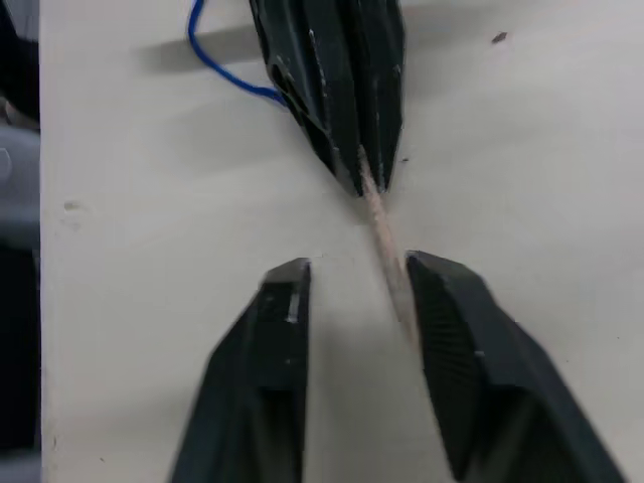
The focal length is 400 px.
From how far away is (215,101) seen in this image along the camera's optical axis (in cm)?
13.2

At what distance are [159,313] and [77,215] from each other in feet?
0.135

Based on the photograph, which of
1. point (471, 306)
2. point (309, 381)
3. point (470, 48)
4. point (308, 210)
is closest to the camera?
point (471, 306)

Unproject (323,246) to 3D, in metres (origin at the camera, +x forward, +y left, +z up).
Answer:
(0.112, -0.001, -0.002)

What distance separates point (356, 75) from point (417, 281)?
0.172 ft

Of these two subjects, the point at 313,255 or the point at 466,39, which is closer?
the point at 313,255

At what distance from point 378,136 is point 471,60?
6.3 centimetres

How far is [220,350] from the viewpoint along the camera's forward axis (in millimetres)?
67

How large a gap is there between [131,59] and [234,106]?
0.043 meters

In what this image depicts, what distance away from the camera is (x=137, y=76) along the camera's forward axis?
0.446 feet

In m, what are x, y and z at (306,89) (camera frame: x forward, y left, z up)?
(0.093, 0.003, 0.035)

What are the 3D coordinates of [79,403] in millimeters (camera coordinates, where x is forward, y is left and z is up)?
(100, 61, -42)

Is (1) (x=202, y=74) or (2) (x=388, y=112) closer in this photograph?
(2) (x=388, y=112)

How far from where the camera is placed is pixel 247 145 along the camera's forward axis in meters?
0.126

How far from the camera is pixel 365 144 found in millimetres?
103

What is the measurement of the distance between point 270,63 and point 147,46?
67 millimetres

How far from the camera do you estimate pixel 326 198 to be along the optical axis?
11.8 cm

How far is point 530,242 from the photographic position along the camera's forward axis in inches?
4.41

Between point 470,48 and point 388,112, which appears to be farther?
point 470,48

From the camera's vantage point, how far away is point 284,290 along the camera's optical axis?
75 mm

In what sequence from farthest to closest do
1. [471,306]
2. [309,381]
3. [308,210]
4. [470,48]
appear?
[470,48] > [308,210] > [309,381] > [471,306]

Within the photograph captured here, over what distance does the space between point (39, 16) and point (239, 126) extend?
0.299 ft

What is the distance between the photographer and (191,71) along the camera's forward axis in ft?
0.450
